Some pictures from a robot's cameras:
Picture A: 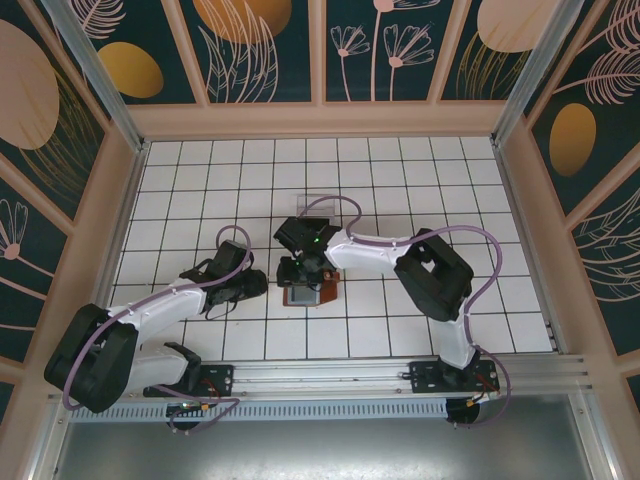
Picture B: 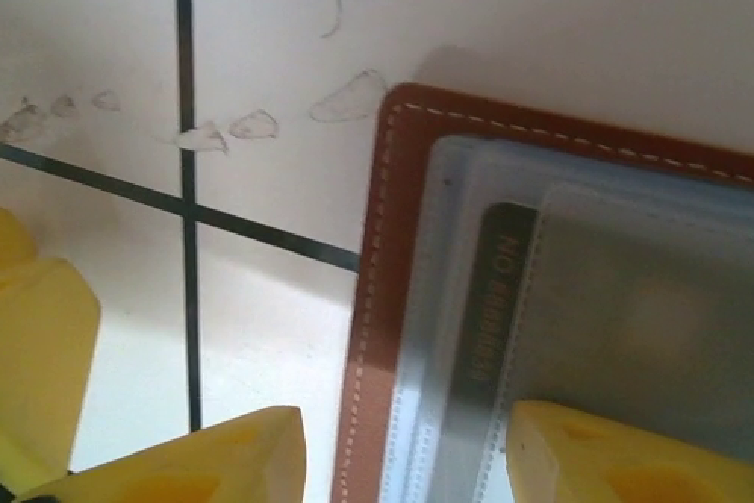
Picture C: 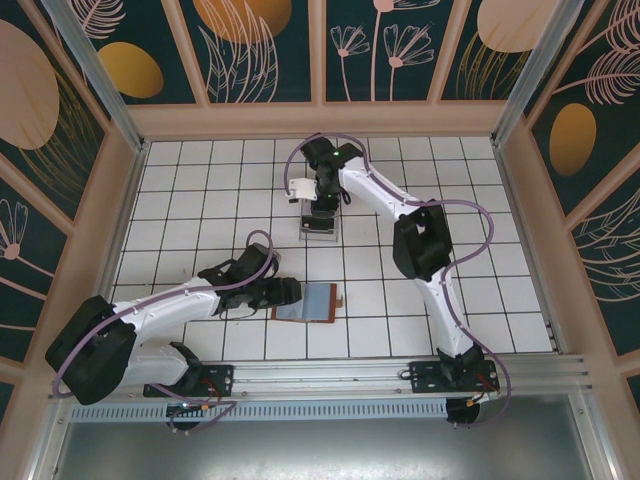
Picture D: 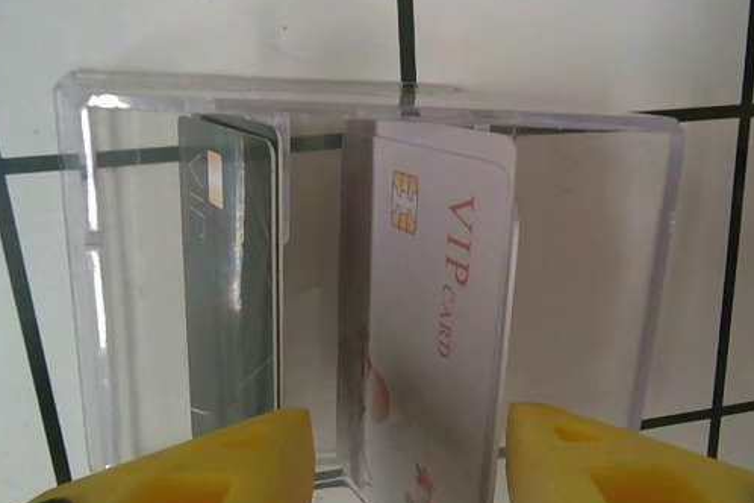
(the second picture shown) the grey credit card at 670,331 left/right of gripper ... right
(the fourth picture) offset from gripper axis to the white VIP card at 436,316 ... right by 5 mm, then up by 6 mm
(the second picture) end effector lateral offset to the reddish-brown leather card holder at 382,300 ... left by 4 mm
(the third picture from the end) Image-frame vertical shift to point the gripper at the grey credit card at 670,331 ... up
